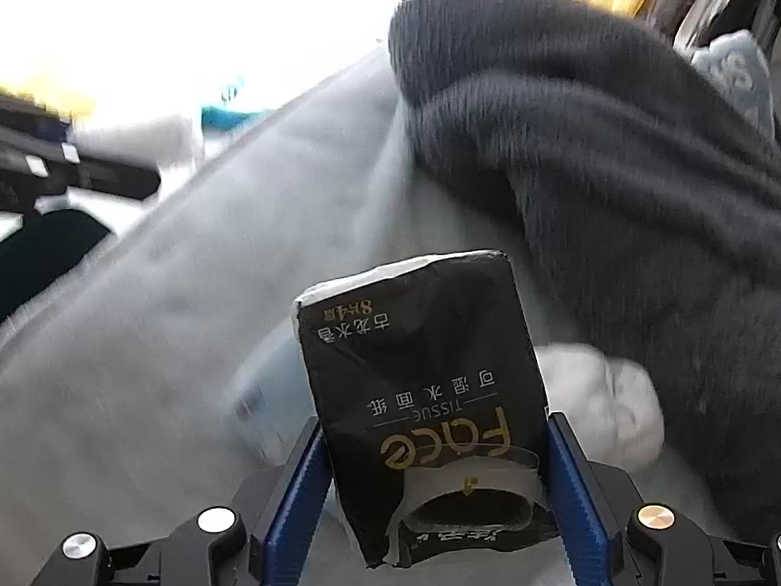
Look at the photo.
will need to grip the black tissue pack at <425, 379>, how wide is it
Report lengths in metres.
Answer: About 0.051 m, judging by the image.
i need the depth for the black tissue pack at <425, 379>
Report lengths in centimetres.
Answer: About 10.8 cm from the camera.
